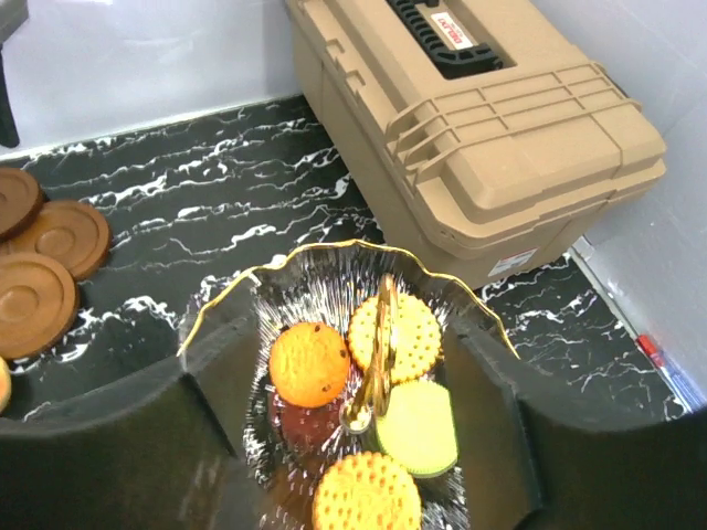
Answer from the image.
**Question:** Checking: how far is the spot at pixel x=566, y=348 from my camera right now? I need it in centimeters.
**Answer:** 53.2 centimeters

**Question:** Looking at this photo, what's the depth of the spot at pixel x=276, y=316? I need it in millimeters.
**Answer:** 249 millimeters

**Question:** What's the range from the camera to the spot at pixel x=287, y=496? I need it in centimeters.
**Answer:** 20.8 centimeters

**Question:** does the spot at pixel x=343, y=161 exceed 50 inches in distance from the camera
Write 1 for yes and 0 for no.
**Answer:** 0

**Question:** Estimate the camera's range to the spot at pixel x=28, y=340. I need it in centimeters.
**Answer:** 46.9 centimeters

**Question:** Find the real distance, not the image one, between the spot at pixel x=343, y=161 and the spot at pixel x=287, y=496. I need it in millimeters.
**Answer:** 493 millimeters

